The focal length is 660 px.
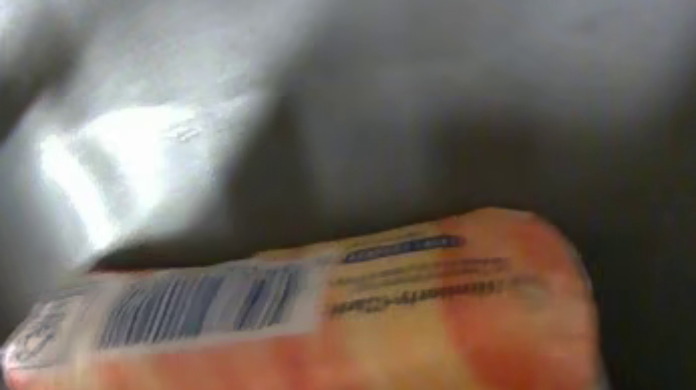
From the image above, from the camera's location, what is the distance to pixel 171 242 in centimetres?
9.1

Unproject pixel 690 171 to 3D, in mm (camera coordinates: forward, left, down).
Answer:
(77, -39, -3)

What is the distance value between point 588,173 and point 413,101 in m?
0.022

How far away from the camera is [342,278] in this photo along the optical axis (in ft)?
0.248

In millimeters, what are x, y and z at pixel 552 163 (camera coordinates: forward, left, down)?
(79, -24, -4)

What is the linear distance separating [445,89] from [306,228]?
0.084 feet

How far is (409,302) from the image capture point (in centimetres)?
6.9

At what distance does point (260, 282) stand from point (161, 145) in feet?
0.075

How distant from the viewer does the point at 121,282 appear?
0.086 m

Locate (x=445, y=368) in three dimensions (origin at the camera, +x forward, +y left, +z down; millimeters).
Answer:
(64, -9, 17)

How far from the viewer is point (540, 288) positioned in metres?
0.067

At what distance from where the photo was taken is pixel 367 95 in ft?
0.257

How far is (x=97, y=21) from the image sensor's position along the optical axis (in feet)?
0.259

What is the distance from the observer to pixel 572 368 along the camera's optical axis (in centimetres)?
6.4

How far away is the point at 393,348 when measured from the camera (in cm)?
6.5

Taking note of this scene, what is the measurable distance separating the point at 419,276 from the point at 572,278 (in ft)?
0.052
